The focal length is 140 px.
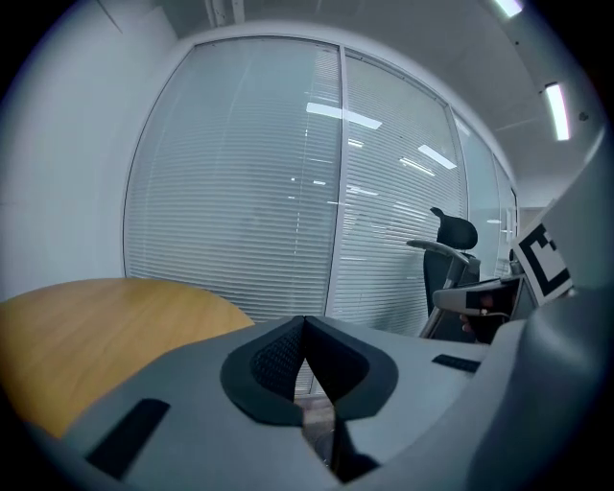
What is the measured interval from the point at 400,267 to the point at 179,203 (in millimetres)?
1036

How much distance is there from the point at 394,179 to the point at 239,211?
0.716m

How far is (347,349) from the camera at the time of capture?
0.205 ft

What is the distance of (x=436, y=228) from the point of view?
0.669m

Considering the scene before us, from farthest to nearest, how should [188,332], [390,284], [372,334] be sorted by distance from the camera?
[390,284]
[188,332]
[372,334]

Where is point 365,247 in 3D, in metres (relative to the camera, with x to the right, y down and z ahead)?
(0.256, 0.015, 0.601)

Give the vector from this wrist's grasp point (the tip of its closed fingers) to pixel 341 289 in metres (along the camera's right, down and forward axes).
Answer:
(0.143, 0.139, 0.486)

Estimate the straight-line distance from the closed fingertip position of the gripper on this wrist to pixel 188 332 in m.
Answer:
0.346

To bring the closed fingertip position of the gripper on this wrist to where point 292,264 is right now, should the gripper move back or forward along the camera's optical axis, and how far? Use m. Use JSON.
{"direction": "forward", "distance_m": 0.448}

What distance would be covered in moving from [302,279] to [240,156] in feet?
1.821

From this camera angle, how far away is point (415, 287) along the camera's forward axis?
666 mm

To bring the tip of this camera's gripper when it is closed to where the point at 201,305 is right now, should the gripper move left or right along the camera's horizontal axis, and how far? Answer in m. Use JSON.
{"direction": "left", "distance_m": 0.328}

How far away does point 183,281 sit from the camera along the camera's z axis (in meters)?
0.493

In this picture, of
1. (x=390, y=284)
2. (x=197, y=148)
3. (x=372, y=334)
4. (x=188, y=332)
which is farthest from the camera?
(x=390, y=284)

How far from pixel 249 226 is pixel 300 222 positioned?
194 millimetres

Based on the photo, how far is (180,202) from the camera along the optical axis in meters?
0.470

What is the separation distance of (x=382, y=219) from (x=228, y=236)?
0.651 metres

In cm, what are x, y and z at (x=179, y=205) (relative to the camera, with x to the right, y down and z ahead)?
(-51.4, -15.9, 47.1)

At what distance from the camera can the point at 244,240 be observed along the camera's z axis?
0.524 meters

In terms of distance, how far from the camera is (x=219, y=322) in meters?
0.317

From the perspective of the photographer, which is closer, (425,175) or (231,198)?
(231,198)

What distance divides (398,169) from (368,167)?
7.24 inches

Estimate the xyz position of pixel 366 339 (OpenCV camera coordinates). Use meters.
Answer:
(0.033, 0.052, 0.067)

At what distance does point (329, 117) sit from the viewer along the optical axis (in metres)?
0.536

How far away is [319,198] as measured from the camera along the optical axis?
0.557 meters

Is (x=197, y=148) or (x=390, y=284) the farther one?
(x=390, y=284)

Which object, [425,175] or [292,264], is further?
[425,175]
